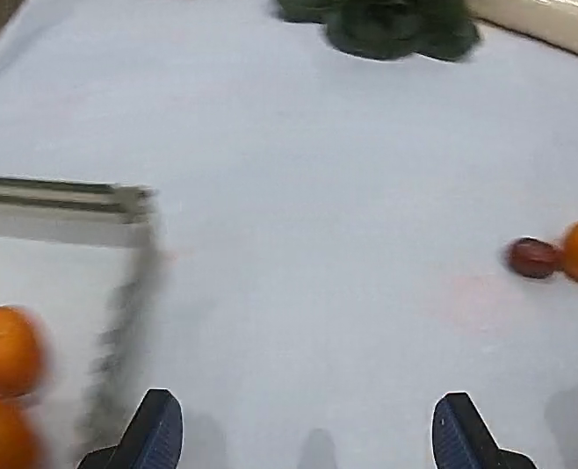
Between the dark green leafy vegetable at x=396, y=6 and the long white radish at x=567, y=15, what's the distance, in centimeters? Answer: 18.3 cm
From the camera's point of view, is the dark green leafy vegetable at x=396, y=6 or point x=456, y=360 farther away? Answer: the dark green leafy vegetable at x=396, y=6
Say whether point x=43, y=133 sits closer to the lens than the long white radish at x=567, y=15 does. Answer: yes
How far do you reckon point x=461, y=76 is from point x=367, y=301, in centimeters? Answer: 24.0 cm
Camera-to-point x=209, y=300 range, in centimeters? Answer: 22.8 cm
